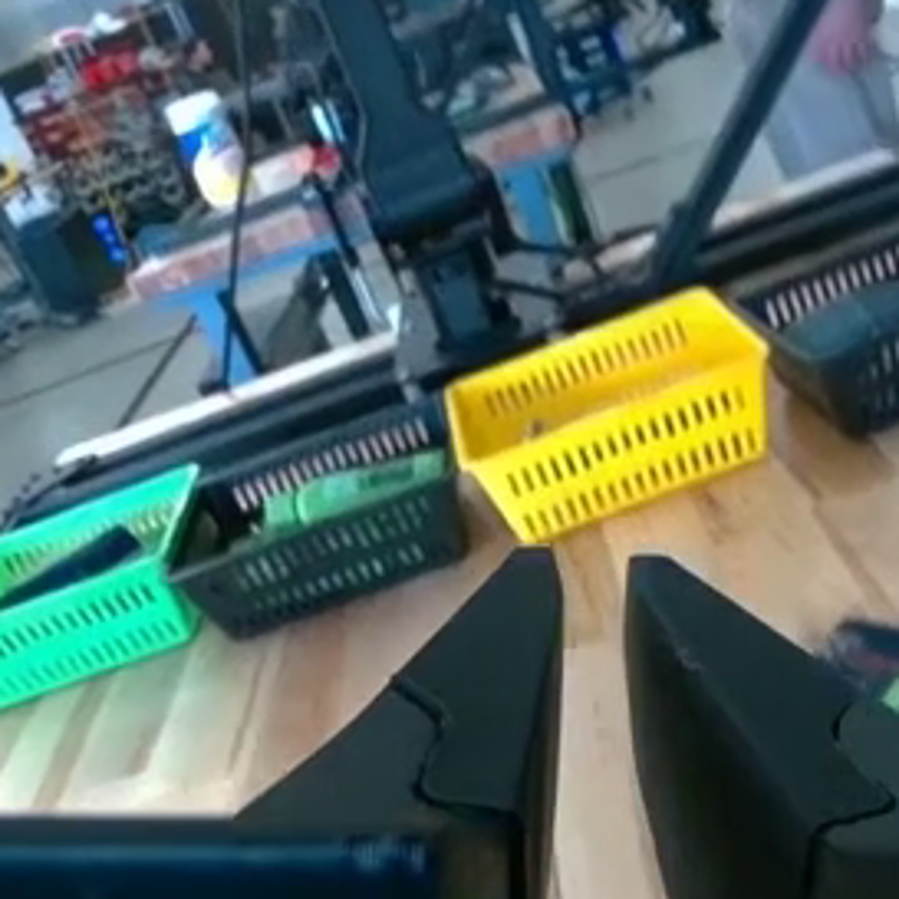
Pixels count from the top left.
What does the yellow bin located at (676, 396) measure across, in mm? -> 145 millimeters
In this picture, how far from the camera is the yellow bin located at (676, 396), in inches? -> 19.4 inches
